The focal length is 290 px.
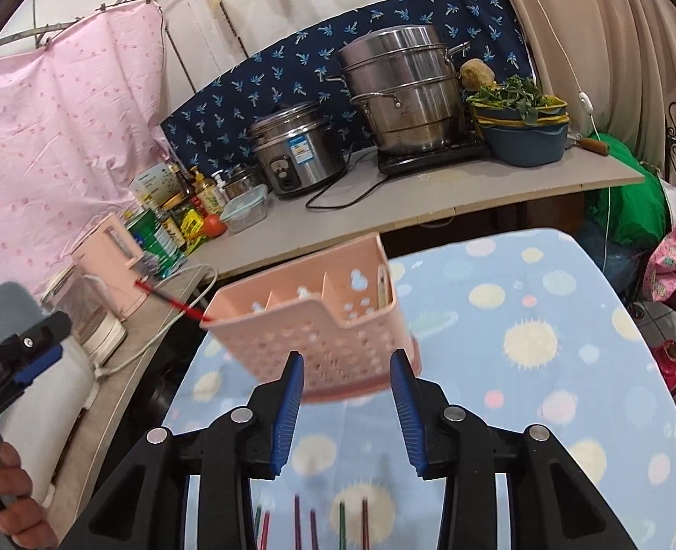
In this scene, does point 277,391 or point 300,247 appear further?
point 300,247

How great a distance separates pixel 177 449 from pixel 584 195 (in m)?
0.830

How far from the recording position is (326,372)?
28.2cm

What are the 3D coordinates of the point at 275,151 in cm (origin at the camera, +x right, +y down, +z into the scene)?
(-17.8, -34.8, 75.5)

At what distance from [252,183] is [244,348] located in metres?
0.845

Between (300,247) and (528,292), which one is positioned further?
(300,247)

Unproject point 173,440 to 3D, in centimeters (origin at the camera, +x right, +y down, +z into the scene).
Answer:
(-4.8, 4.7, 6.3)

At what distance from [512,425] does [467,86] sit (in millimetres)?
808

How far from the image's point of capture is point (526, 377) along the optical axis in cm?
22.7

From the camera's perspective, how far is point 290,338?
252 millimetres

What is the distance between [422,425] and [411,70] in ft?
2.219

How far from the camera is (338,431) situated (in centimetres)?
27.1

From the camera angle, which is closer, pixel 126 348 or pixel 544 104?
pixel 544 104

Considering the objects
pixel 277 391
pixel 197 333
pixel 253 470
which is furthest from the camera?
pixel 197 333

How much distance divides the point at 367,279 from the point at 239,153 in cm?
104.4

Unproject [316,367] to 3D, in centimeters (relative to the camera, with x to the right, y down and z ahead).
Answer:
(-2.2, 9.3, 28.1)

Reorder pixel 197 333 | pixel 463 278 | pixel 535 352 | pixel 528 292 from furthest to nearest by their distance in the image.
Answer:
pixel 197 333 → pixel 463 278 → pixel 528 292 → pixel 535 352

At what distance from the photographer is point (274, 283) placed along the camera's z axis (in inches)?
11.71

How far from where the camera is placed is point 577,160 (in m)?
0.467

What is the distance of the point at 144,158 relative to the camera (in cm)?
93.2

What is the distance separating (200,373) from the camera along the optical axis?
44.2 centimetres

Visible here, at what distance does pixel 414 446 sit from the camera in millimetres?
72

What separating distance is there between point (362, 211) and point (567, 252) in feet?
1.333
